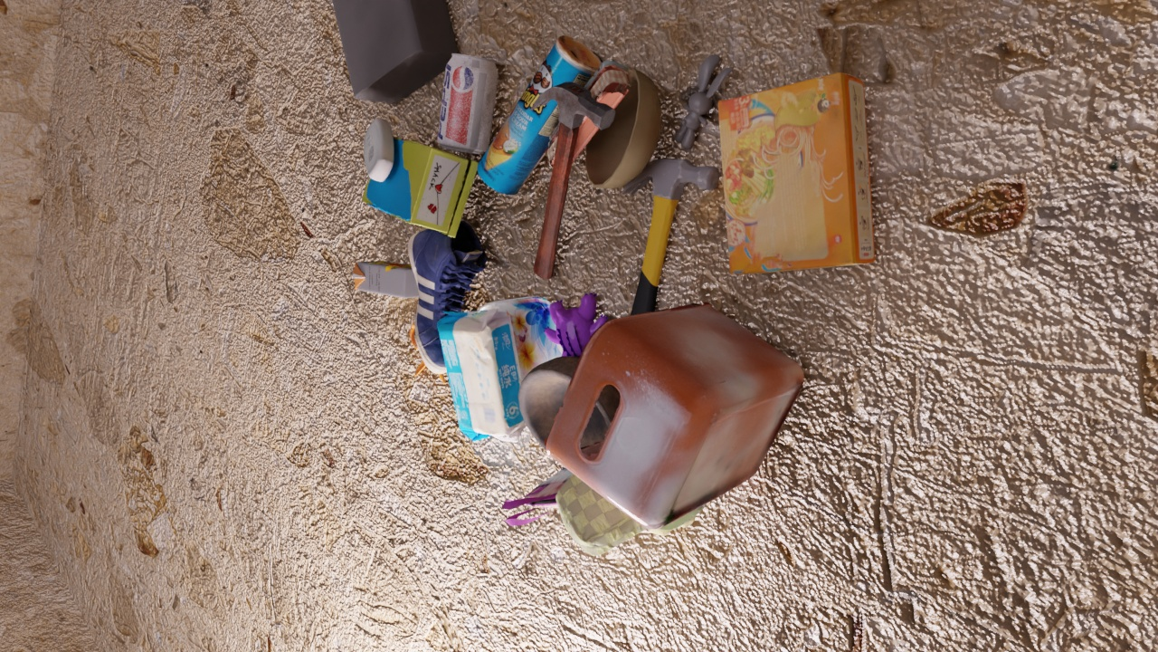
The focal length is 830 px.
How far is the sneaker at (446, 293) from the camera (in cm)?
129.0
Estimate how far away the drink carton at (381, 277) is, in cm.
139.7
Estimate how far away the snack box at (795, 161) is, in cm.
90.7
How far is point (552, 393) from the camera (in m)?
1.088
